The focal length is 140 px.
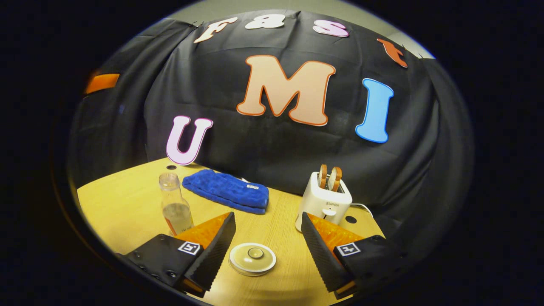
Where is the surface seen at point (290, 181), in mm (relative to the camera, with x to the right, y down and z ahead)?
(80, 129, 610)

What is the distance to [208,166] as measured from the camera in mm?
705

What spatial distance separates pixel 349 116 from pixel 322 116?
0.12m

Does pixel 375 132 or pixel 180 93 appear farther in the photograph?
pixel 180 93

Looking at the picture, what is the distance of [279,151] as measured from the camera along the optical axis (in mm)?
593

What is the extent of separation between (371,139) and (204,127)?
30.69 inches

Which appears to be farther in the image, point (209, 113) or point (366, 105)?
point (209, 113)

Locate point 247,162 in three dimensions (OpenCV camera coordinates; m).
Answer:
(-0.119, 0.031, 0.644)

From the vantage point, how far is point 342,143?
513 millimetres

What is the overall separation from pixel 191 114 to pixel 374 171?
94.0cm

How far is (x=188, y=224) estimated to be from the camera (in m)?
0.19

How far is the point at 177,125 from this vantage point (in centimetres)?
58.9

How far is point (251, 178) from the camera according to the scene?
661 mm

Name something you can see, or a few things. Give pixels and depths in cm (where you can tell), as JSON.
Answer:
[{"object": "table", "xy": [127, 204]}, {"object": "teacup lid", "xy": [252, 258], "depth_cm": 19.4}]

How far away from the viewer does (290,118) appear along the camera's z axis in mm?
544

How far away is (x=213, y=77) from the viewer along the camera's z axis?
52.2 centimetres

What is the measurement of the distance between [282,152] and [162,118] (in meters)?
0.70

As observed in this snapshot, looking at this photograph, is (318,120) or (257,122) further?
(257,122)
